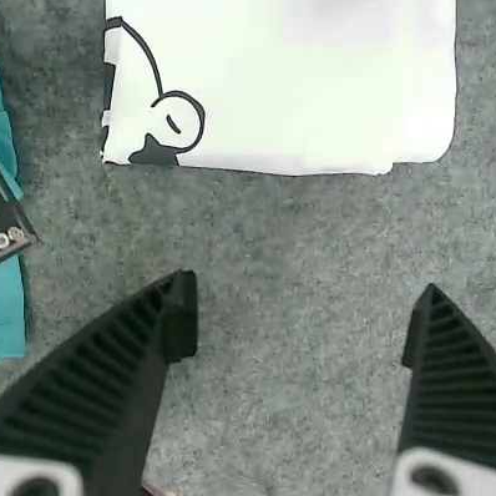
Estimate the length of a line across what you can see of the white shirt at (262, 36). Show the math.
Actual size ≈ 15.9 cm
Opposite edges: (102, 36), (455, 36)
Apparent size = 455 - 102 = 353 px
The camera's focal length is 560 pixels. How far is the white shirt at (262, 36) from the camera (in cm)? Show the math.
Depth = focal length × actual size / apparent size = 560 × 15.9 / 353 = 25.2 cm
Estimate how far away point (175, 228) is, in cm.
27.3
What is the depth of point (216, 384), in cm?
28.3
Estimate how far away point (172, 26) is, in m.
0.246
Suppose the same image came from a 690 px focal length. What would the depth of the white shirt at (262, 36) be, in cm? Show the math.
Depth = focal length × actual size / apparent size = 690 × 15.9 / 353 = 31.1 cm
